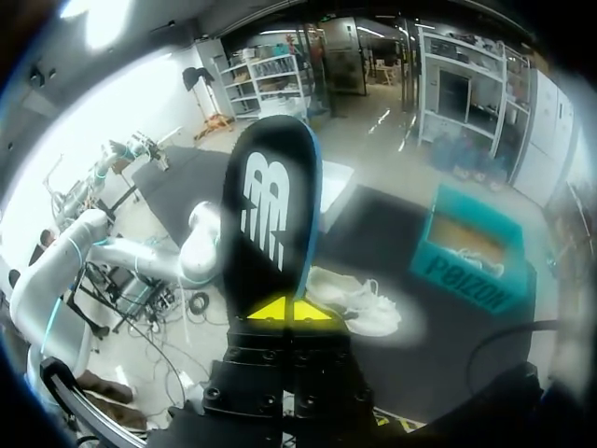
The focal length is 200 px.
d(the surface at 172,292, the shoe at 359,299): 69 in.
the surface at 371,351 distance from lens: 16 in.
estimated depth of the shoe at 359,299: 18 in.
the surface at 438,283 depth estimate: 18 in.
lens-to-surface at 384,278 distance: 21 in.
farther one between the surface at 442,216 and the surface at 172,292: The surface at 172,292.
